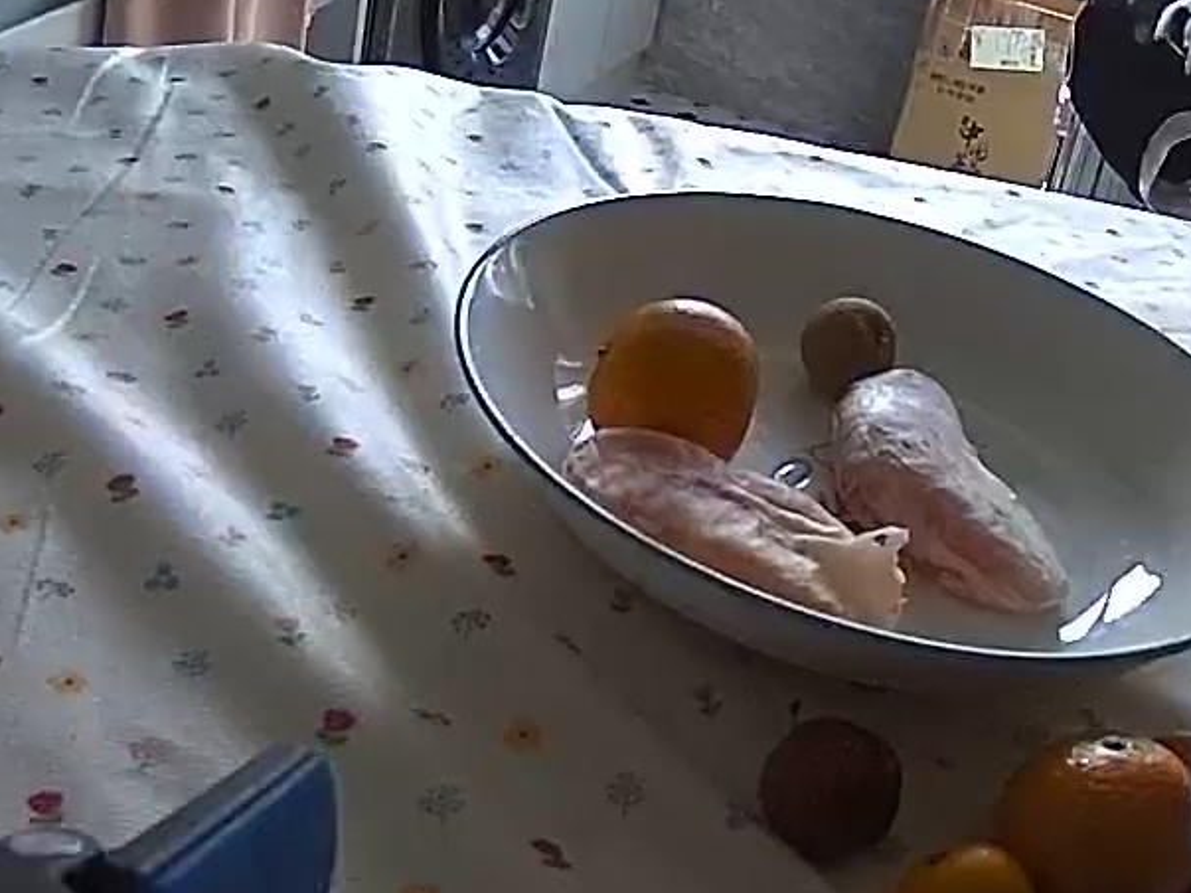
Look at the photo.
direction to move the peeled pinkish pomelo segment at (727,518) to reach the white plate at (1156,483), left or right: right
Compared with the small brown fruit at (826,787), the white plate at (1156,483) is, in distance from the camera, farther.
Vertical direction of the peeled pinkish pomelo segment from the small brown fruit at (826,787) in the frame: up
